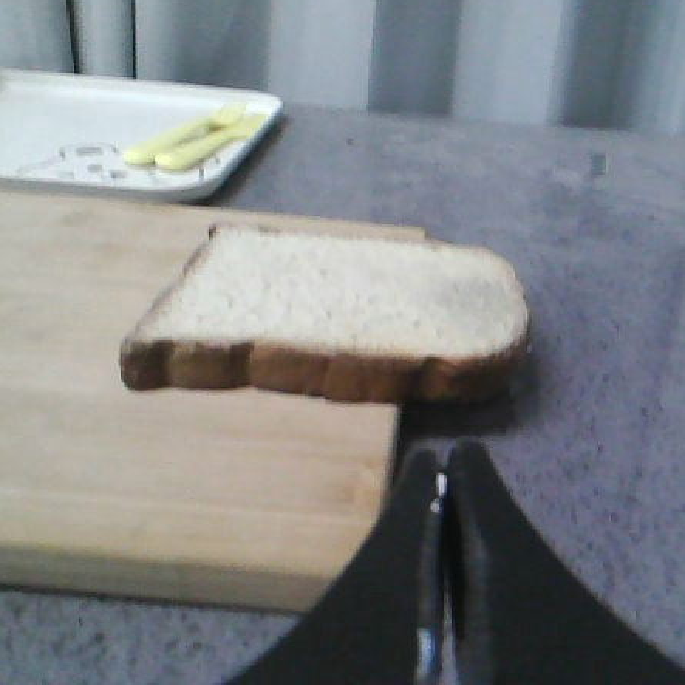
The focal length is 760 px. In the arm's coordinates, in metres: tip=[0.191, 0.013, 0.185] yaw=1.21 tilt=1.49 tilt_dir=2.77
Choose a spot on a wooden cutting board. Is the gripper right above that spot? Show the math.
Wooden cutting board: pixel (232, 498)
Going straight down, the gripper lands: below the picture
Error right in the picture ~ -0.057 m
Error up in the picture ~ 0.076 m
Picture right, in the arm's axes = (cos(yaw), sin(yaw)) = (cos(1.21), sin(1.21)) = (0.353, 0.936)
Picture up, in the arm's axes = (-sin(yaw), cos(yaw)) = (-0.936, 0.353)
Move = error right * picture right + error up * picture up = -0.057 * (0.353, 0.936) + 0.076 * (-0.936, 0.353) = (-0.091, -0.027) m
Goal = tip + move = (0.191, 0.013) + (-0.091, -0.027) = (0.100, -0.014) m
Distance to move = sqrt((-0.091)**2 + (-0.027)**2) = 0.095 m
Lined up (within 0.02 m)? 0.095 >= 0.02, so no
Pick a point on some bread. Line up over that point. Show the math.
Bread: pixel (336, 317)
Going straight down, the gripper lands: below the picture
Error right in the picture ~ -0.039 m
Error up in the picture ~ 0.154 m
Picture right, in the arm's axes = (cos(yaw), sin(yaw)) = (cos(1.21), sin(1.21)) = (0.353, 0.936)
Picture up, in the arm's axes = (-sin(yaw), cos(yaw)) = (-0.936, 0.353)
Move = error right * picture right + error up * picture up = -0.039 * (0.353, 0.936) + 0.154 * (-0.936, 0.353) = (-0.158, 0.018) m
Goal = tip + move = (0.191, 0.013) + (-0.158, 0.018) = (0.033, 0.031) m
Distance to move = sqrt((-0.158)**2 + 0.018**2) = 0.159 m
Lined up to begin with (within 0.02 m)? 0.159 >= 0.02, so no
